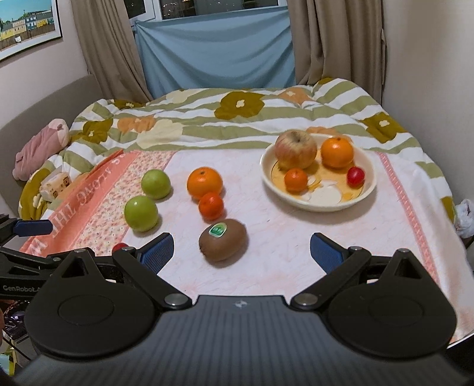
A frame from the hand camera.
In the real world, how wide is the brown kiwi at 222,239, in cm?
6.1 centimetres

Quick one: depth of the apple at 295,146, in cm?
33.9 centimetres

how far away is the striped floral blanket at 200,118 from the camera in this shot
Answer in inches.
40.9 inches

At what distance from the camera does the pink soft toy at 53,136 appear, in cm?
79.9 centimetres

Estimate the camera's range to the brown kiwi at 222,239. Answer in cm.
25.3 centimetres

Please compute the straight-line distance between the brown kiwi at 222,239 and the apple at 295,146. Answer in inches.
7.3 inches

